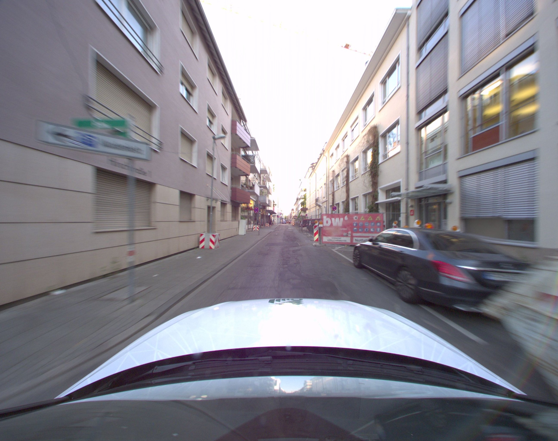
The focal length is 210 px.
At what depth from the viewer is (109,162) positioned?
5.50 m

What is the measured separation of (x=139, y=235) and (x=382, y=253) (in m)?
7.11

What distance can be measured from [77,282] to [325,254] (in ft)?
27.1

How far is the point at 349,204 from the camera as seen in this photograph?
23039 mm

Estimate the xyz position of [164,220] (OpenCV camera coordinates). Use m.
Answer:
(-4.53, 0.05, 7.99)

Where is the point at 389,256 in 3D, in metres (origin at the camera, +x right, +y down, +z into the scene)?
(2.41, 0.83, 4.69)

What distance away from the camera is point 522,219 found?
20.1 ft

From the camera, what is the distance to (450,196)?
8.78 m

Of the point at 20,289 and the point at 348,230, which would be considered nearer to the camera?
the point at 20,289

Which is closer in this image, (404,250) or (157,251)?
(404,250)

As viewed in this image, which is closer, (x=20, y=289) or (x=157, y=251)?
(x=20, y=289)

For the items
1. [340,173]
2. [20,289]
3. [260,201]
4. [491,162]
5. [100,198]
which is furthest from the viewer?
[260,201]

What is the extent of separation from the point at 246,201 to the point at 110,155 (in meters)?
15.8

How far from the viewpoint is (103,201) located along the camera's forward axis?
5574 mm

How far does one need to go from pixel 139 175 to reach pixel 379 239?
749 cm

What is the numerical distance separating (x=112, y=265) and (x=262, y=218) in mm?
38624

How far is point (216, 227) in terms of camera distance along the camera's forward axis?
45.5ft

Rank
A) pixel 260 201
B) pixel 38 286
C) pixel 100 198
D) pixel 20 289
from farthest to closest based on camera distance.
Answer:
1. pixel 260 201
2. pixel 100 198
3. pixel 38 286
4. pixel 20 289

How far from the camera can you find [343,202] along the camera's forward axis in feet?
86.4

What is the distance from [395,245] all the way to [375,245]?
0.97 meters

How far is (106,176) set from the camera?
5.68 meters

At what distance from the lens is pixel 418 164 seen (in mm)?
11172

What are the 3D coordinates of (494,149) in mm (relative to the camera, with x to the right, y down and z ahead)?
(7027, -2286, 6946)
